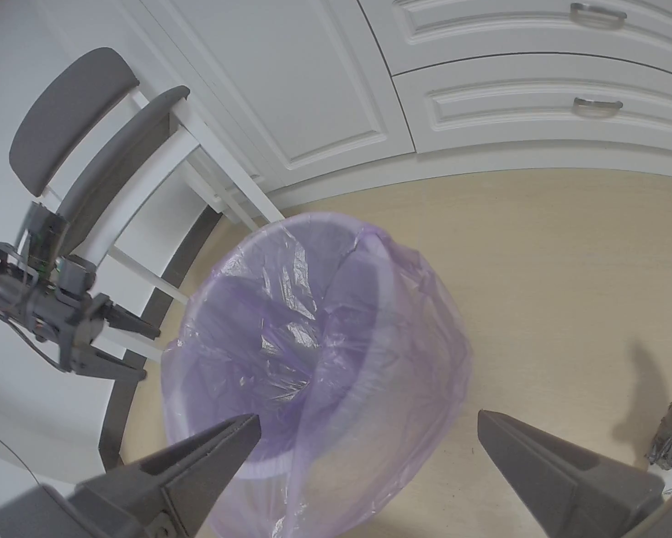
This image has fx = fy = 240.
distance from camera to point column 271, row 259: 274 mm
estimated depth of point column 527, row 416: 202 mm
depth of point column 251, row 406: 237 mm
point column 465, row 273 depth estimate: 369 mm
